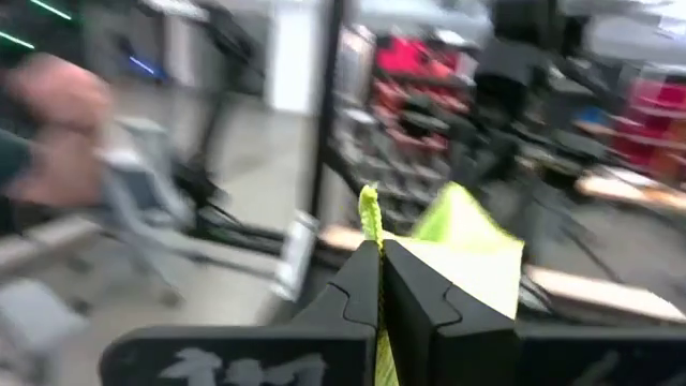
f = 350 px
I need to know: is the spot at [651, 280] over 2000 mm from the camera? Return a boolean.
true

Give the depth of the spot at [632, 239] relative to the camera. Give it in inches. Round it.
121 in

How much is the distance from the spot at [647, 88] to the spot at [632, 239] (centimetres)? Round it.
131 cm

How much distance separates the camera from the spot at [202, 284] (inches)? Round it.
71 in

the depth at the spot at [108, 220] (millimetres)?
1520 mm

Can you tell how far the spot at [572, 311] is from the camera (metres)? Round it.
0.61 m

